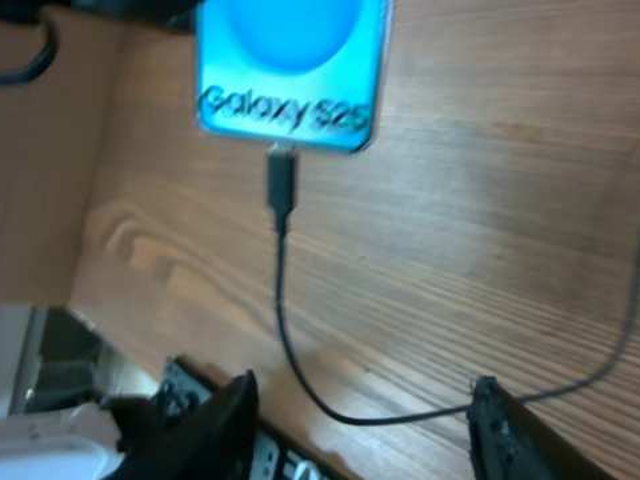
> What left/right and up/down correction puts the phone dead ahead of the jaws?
left 1.0in, up 2.7in
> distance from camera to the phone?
5.9in
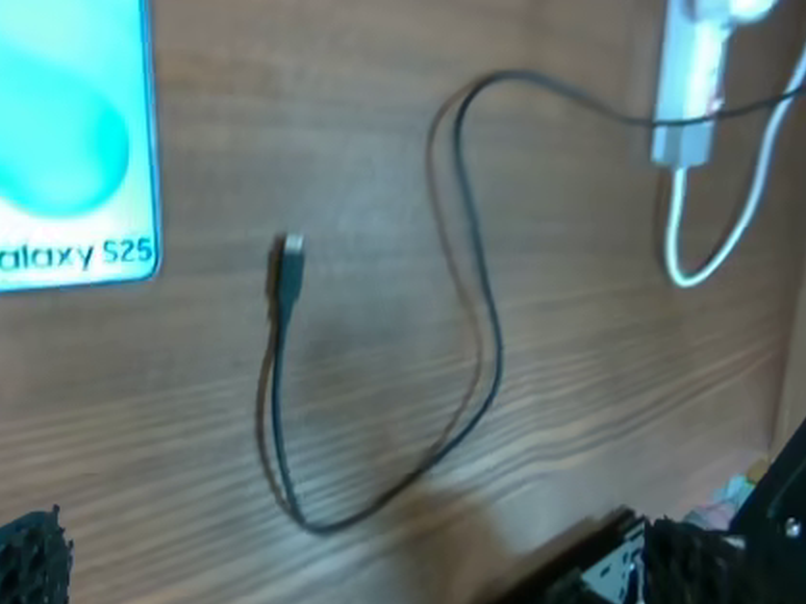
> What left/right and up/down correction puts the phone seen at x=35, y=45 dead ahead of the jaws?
left 4.4in, up 2.6in
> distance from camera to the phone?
8.2in
